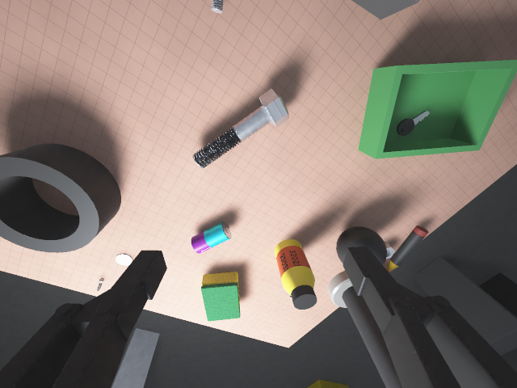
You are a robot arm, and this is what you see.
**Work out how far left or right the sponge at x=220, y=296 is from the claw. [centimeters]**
Looks like 5.6 centimeters to the left.

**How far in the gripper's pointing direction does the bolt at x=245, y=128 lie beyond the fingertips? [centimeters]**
Looks like 13.6 centimeters.

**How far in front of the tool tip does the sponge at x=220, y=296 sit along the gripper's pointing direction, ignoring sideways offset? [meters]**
I'd say 0.129 meters.

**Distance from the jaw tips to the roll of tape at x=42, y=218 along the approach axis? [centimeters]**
12.1 centimeters or so.

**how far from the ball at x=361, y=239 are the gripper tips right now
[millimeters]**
219 millimeters from the fingertips.

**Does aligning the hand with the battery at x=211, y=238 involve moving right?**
no

